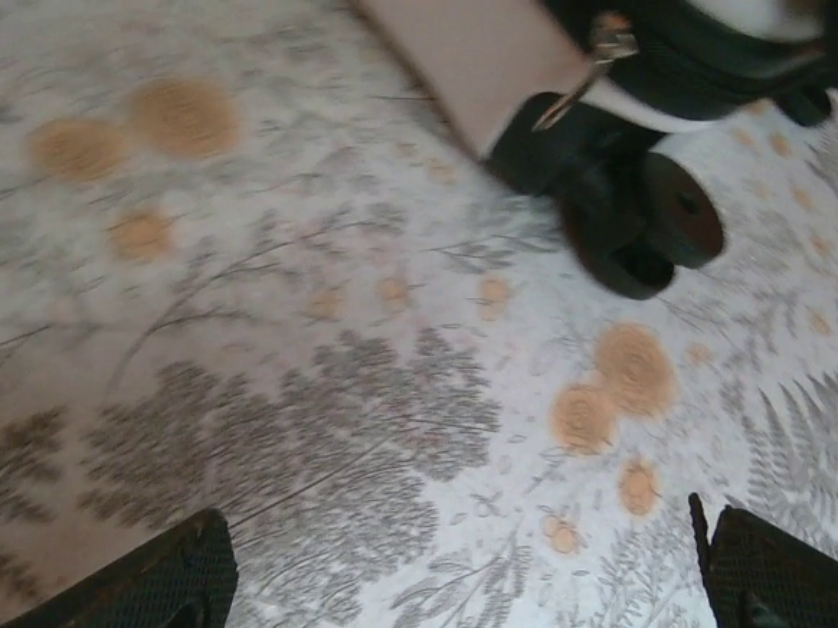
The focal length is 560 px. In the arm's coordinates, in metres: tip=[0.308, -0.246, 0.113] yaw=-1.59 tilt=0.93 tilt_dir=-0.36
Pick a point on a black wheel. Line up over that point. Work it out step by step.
Black wheel: pixel (683, 219)
Going straight down, the gripper lands at: (338, 558)
Offset right in the picture ≈ 0.124 m
Offset up in the picture ≈ 0.134 m
Picture right, in the arm's axes = (cos(yaw), sin(yaw)) = (cos(-1.59), sin(-1.59)) = (-0.019, -1.000)
Picture up, in the arm's axes = (-sin(yaw), cos(yaw)) = (1.000, -0.019)
Move = offset right × picture right + offset up × picture up = 0.124 × (-0.019, -1.000) + 0.134 × (1.000, -0.019) = (0.132, -0.127) m
New position = tip + move = (0.308, -0.246) + (0.132, -0.127) = (0.440, -0.373) m
Length of the move = √(0.132² + (-0.127)²) = 0.183 m
Lined up to begin with (within 0.02 m)? 0.183 ≥ 0.02, so no
